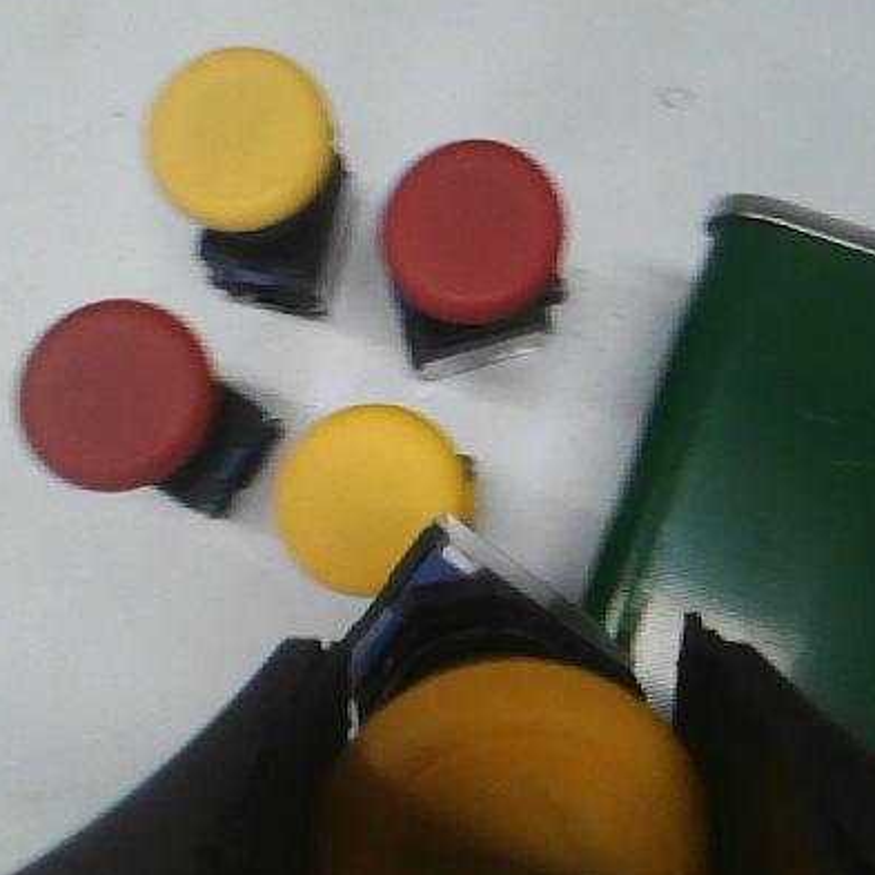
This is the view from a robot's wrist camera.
breadth of the red button near (473, 228): 3.6 centimeters
object width the yellow button near (239, 123): 3.8 centimeters
lens-to-red button near (473, 228) distance: 22.3 centimeters
